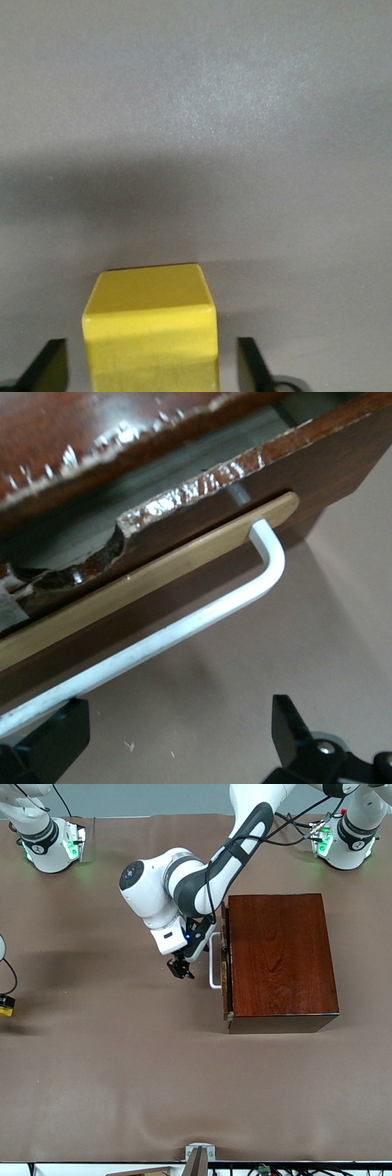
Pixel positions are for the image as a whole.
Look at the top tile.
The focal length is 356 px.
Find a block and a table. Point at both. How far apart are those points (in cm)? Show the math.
Block: at (151, 356), depth ≈ 12.8 cm
Table: at (173, 110), depth ≈ 15.9 cm
Gap in the image plane ≈ 9.9 cm
Depth gap = 15.9 - 12.8 = 3.1 cm
Distance = √(gap in the image plane² + depth gap²) = √(9.9² + 3.1²) = 10.4 cm
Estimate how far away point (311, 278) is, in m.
0.18
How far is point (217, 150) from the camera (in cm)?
16.3
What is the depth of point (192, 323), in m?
0.13
